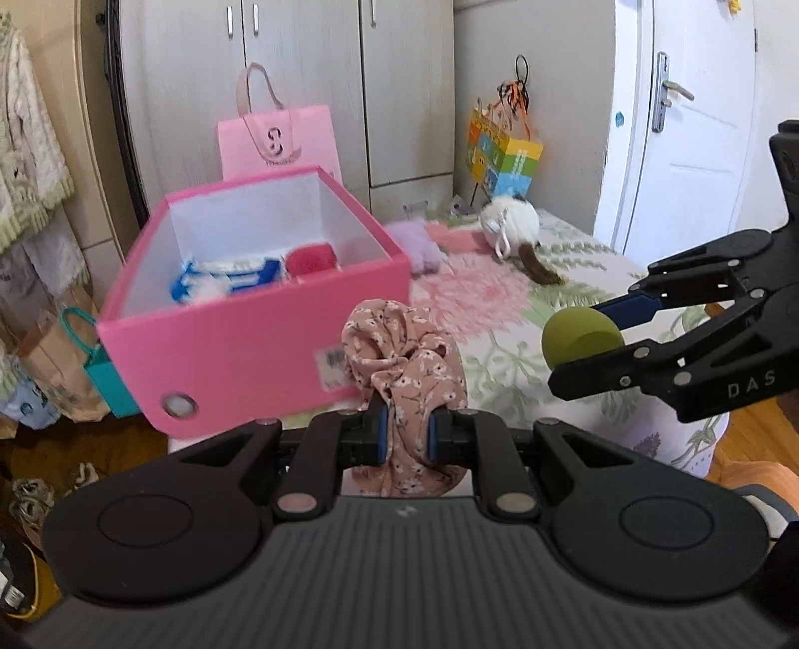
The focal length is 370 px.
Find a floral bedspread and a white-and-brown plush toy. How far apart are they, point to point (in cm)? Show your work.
Floral bedspread: pixel (505, 370), depth ≈ 29.8 cm
White-and-brown plush toy: pixel (515, 230), depth ≈ 41.8 cm
Offset across the image ≈ 15.0 cm
Depth offset = 41.8 - 29.8 = 12.0 cm
Straight-line distance = √(offset across the image² + depth offset²) = √(15.0² + 12.0²) = 19.2 cm
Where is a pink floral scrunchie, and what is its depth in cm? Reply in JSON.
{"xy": [405, 360], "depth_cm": 14.4}
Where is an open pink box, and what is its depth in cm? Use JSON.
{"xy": [260, 340], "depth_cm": 21.1}
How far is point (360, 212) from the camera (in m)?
0.304
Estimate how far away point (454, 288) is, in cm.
40.2
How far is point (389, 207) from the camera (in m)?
1.267
